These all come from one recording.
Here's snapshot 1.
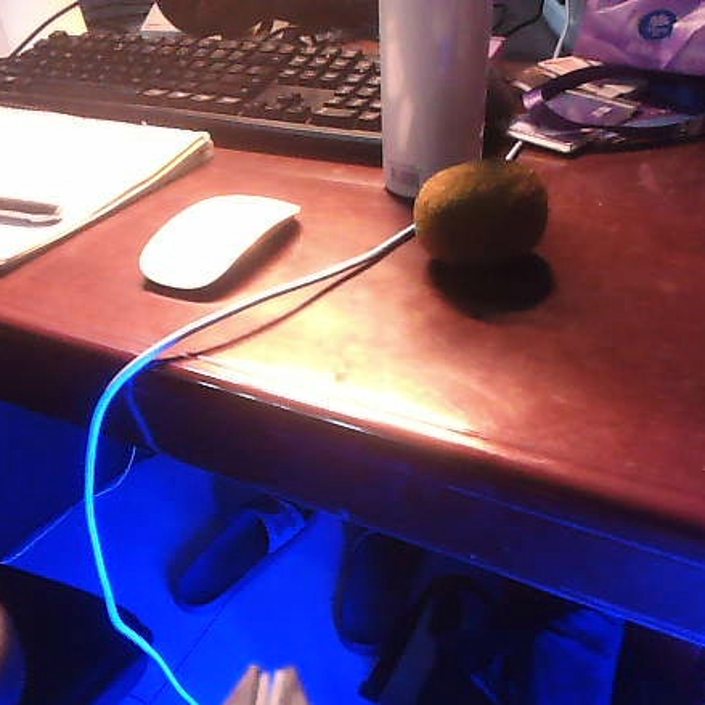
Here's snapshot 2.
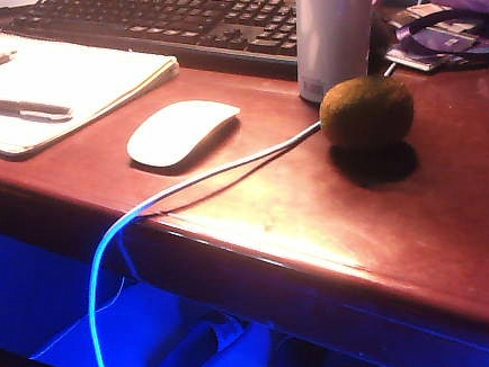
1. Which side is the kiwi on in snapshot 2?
right
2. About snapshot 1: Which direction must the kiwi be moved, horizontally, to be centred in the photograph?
left
